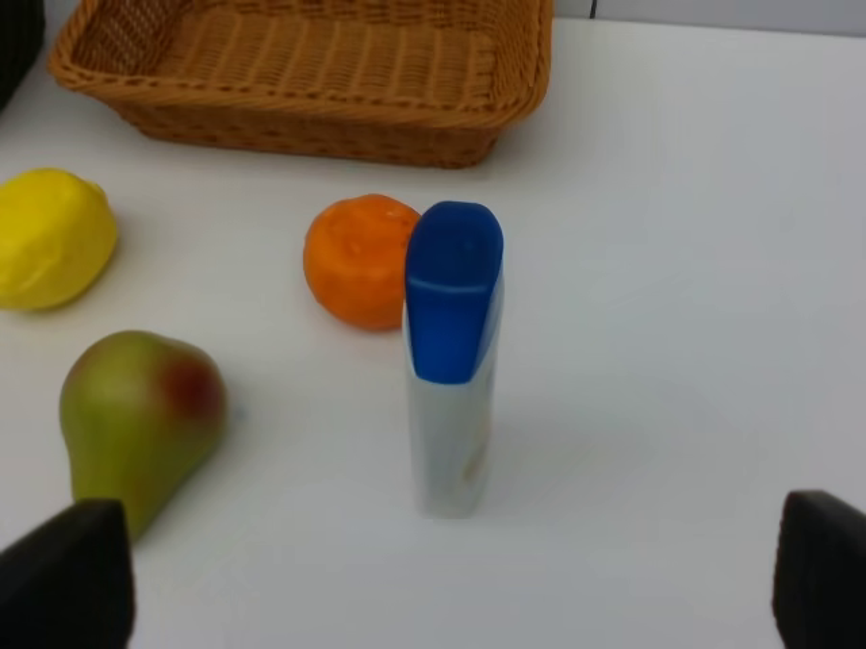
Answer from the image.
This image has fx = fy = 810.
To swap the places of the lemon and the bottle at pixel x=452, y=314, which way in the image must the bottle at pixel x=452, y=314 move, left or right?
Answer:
Left
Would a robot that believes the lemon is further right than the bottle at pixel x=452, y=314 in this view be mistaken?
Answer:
Yes
